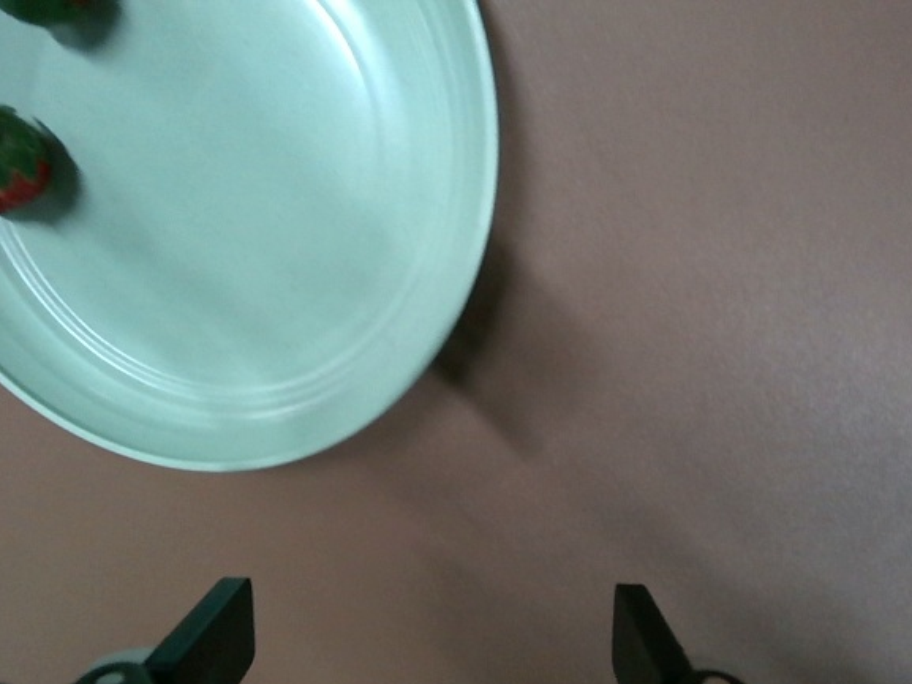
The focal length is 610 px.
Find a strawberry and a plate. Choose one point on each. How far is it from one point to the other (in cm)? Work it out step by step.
Strawberry: at (5, 154), depth ≈ 18.4 cm
Plate: at (248, 261), depth ≈ 20.0 cm
Gap across the image ≈ 7.4 cm
Depth gap = 20.0 − 18.4 = 1.6 cm
Total distance = √(gap across the image² + depth gap²) = √(7.4² + 1.6²) = 7.6 cm
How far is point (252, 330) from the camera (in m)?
0.207
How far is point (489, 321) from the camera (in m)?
0.198
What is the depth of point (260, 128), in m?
0.187
